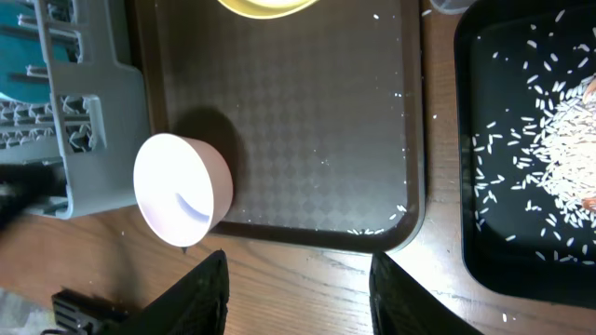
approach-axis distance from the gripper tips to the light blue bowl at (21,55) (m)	0.264
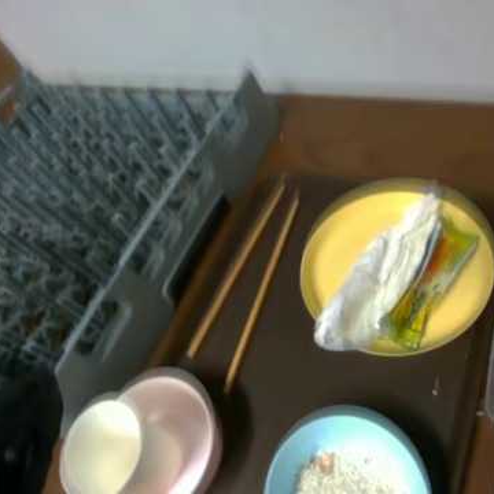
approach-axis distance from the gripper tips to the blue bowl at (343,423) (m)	0.205
